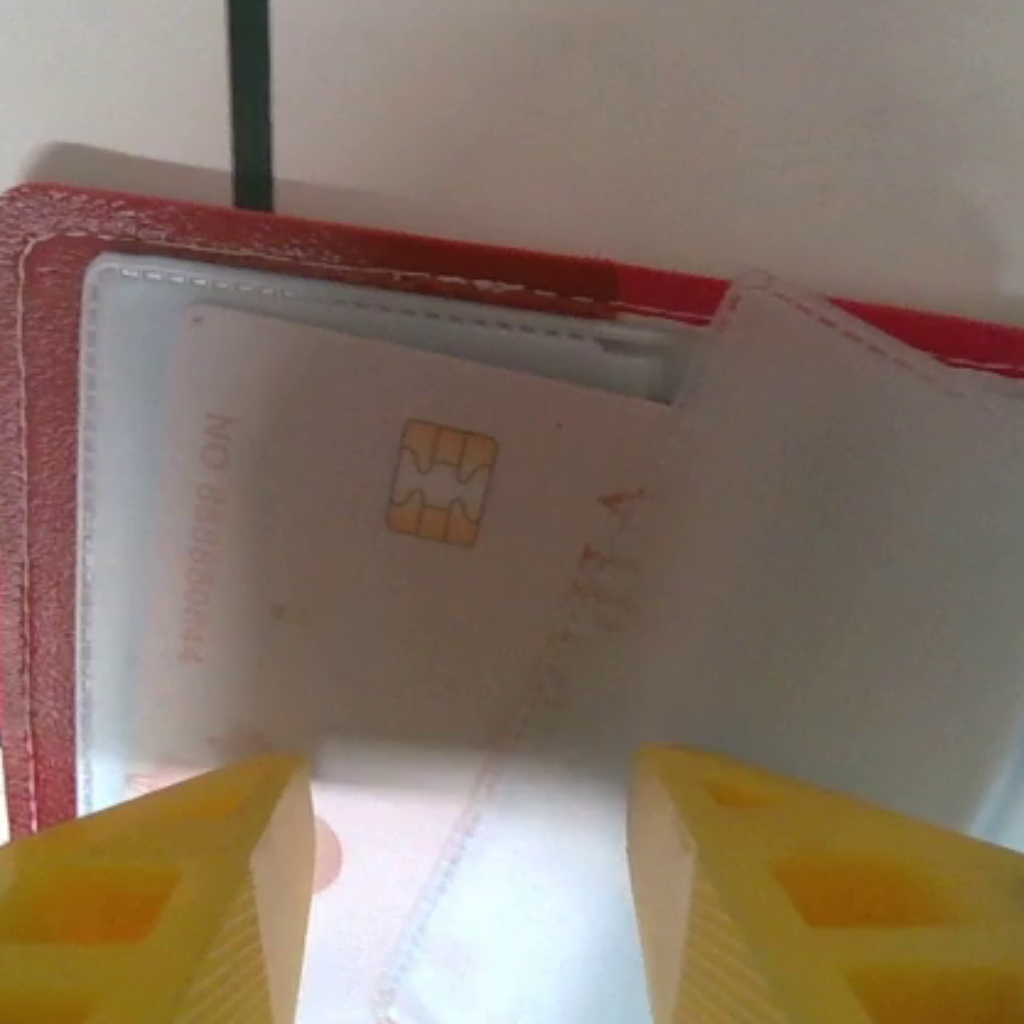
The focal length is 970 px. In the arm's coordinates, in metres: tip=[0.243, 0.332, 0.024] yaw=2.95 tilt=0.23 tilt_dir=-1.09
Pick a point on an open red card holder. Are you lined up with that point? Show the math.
Open red card holder: pixel (33, 462)
Going straight down, the gripper lands at: (477, 769)
Offset right in the picture: about -0.046 m
Offset up in the picture: about 0.031 m
Picture right, in the arm's axes = (cos(yaw), sin(yaw)) = (cos(2.95), sin(2.95)) = (-0.982, 0.190)
Picture up, in the arm's axes = (-sin(yaw), cos(yaw)) = (-0.190, -0.982)
Move = offset right * picture right + offset up * picture up = -0.046 * (-0.982, 0.190) + 0.031 * (-0.190, -0.982) = (0.039, -0.039) m
New position = tip + move = (0.243, 0.332) + (0.039, -0.039) = (0.282, 0.293) m
Length of the move = sqrt(0.039^2 + (-0.039)^2) = 0.055 m
Lined up (within 0.02 m)? 0.055 >= 0.02, so no
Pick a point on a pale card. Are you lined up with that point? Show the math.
Pale card: pixel (403, 526)
Going straight down, the gripper lands at: (477, 769)
Offset right in the picture: about -0.007 m
Offset up in the picture: about 0.026 m
Picture right, in the arm's axes = (cos(yaw), sin(yaw)) = (cos(2.95), sin(2.95)) = (-0.982, 0.190)
Picture up, in the arm's axes = (-sin(yaw), cos(yaw)) = (-0.190, -0.982)
Move = offset right * picture right + offset up * picture up = -0.007 * (-0.982, 0.190) + 0.026 * (-0.190, -0.982) = (0.002, -0.027) m
New position = tip + move = (0.243, 0.332) + (0.002, -0.027) = (0.245, 0.305) m
Length of the move = sqrt(0.002^2 + (-0.027)^2) = 0.027 m
Lined up (within 0.02 m)? 0.027 >= 0.02, so no
